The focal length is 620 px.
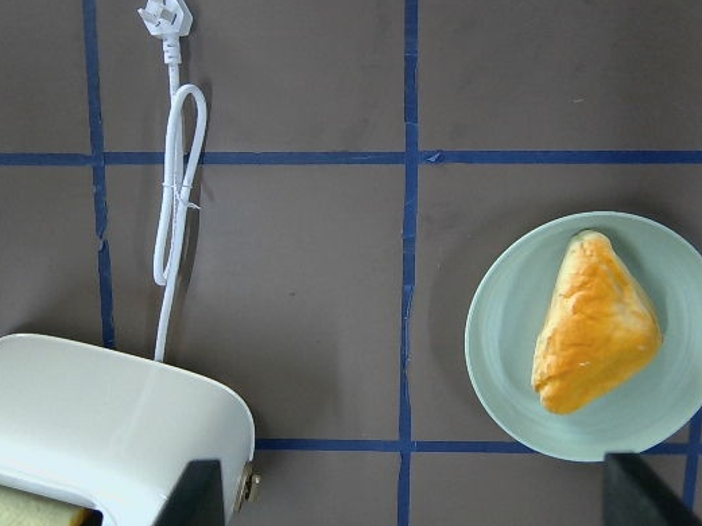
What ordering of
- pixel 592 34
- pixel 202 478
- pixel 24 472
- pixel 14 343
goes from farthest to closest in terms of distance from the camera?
pixel 14 343, pixel 592 34, pixel 24 472, pixel 202 478

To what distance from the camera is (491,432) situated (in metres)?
0.515

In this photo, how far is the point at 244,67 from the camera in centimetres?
46.6

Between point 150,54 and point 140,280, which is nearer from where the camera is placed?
point 150,54

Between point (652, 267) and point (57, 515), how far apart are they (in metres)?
0.436

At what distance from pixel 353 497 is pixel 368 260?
0.205 m

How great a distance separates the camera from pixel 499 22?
1.467ft

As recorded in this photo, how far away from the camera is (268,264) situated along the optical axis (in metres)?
0.497

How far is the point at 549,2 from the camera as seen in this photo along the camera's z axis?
0.442 meters

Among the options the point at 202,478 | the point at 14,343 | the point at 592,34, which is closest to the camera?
the point at 202,478

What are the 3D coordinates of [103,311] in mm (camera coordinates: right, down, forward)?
(-202, 39, 515)

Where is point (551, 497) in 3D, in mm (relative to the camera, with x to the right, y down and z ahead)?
(168, 196, 524)

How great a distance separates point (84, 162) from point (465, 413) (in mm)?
365

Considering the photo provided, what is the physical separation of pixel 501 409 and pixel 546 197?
0.170 meters

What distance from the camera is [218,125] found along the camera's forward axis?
476 mm

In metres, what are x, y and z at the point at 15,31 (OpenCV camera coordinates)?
(-0.255, -0.176, 0.472)

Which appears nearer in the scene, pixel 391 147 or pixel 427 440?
pixel 391 147

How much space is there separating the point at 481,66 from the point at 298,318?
9.50 inches

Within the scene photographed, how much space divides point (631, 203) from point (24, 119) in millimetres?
473

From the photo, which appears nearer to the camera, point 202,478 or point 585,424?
point 202,478

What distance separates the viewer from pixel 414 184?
47.7 centimetres

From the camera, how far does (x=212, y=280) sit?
1.650 ft

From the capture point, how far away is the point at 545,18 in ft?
1.459
